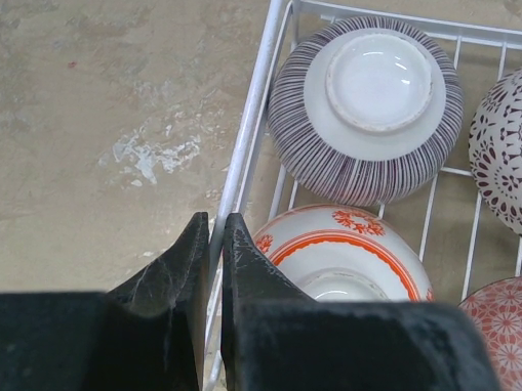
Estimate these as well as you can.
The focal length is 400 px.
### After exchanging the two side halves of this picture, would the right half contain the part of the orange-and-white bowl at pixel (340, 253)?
No

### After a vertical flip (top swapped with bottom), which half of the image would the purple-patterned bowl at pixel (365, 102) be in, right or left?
Right

